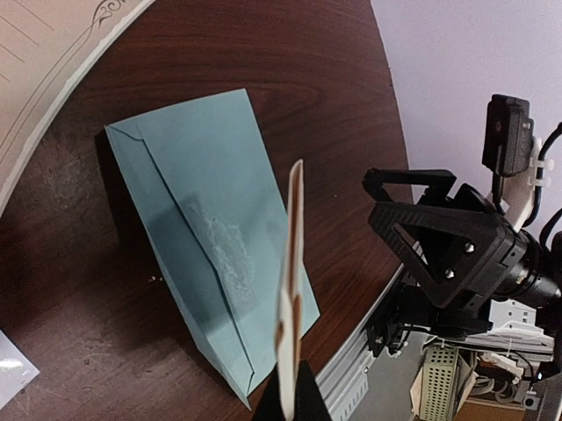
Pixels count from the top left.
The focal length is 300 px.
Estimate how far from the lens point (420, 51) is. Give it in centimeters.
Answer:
44.4 cm.
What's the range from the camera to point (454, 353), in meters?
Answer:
0.587 m.
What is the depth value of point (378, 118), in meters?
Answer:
0.397 m.
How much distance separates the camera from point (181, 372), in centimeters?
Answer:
17.0 cm.
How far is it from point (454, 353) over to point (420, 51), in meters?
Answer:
0.665 m.
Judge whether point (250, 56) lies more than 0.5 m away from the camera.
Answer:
No.
